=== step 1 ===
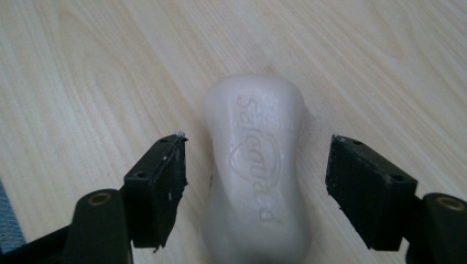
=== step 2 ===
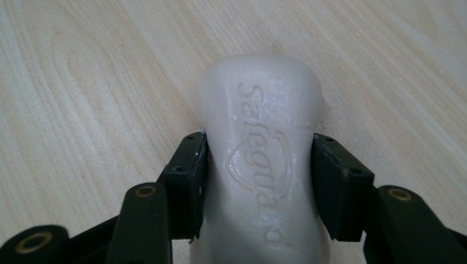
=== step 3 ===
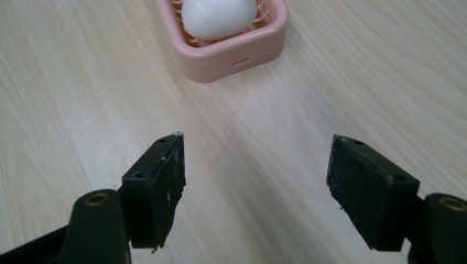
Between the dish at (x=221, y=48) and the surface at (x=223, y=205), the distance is 10.5 centimeters.
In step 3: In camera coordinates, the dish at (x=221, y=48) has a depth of 15.7 centimeters.
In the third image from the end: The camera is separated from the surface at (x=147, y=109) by 14.3 centimeters.
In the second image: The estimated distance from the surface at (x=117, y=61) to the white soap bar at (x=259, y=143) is 9.0 centimeters.
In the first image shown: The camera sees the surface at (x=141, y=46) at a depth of 15.3 centimeters.
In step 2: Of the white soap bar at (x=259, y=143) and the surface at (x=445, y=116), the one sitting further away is the surface at (x=445, y=116).
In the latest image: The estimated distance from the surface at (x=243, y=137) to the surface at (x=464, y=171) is 15.3 centimeters.
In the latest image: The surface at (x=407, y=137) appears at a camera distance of 17.1 centimeters.
